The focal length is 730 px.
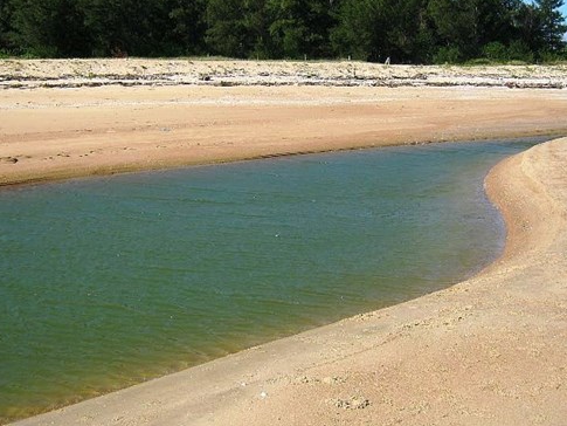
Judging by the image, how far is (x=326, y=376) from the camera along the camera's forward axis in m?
4.92

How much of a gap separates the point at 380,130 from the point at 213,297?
525 inches

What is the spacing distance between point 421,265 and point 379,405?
4.48 metres

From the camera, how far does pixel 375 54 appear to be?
46.0 metres

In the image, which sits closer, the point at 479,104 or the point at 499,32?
the point at 479,104

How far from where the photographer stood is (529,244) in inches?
356

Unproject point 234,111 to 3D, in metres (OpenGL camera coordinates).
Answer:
(-1.41, 2.91, -20.91)

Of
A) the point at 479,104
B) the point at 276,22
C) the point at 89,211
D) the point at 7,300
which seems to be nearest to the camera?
the point at 7,300

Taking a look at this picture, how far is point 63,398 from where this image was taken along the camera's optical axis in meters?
5.48

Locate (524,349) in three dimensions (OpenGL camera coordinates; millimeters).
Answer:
(1736, -982, -5238)

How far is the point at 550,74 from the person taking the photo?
1470 inches

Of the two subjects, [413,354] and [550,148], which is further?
[550,148]

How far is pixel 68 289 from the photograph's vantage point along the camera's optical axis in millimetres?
8097

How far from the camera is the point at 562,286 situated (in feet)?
22.0

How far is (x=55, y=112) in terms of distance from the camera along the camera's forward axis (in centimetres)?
1925

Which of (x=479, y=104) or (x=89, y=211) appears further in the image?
(x=479, y=104)

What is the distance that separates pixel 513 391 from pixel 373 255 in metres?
4.63

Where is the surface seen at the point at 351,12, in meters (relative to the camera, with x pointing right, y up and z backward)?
(4.25, 12.55, -45.29)

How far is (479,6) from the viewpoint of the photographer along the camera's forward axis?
4779 centimetres

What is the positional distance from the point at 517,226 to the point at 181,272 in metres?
4.94

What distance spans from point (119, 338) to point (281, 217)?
16.4 feet

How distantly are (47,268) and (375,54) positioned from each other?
39.7 m

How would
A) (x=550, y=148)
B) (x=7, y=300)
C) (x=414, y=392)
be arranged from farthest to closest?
(x=550, y=148), (x=7, y=300), (x=414, y=392)
